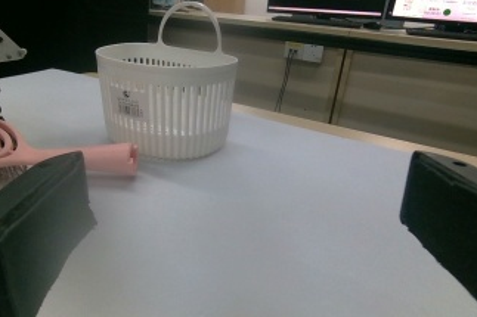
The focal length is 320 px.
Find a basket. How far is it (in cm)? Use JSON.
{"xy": [166, 84], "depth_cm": 29.9}
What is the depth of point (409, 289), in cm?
20.1
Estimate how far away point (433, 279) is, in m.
0.209
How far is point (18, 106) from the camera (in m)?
0.467
